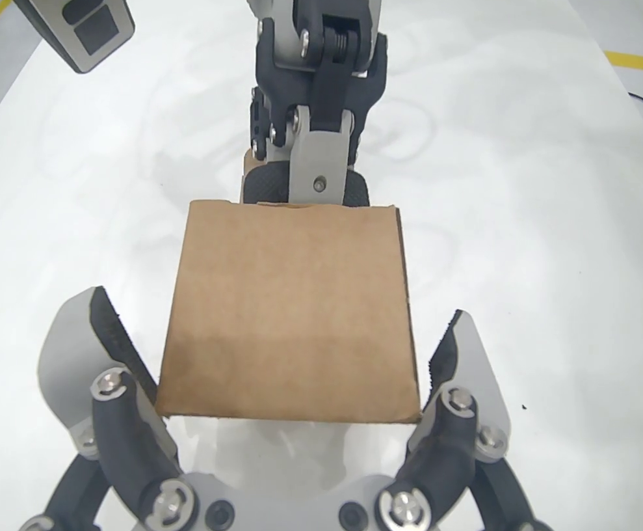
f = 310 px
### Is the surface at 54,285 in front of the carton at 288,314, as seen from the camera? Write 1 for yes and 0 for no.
0

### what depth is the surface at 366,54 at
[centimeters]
10.4 centimeters

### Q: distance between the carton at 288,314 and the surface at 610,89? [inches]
15.7 inches

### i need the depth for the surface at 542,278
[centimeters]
20.7 centimeters

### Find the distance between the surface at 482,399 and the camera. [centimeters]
9.0 centimeters

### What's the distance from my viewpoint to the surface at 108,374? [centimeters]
7.3 centimeters

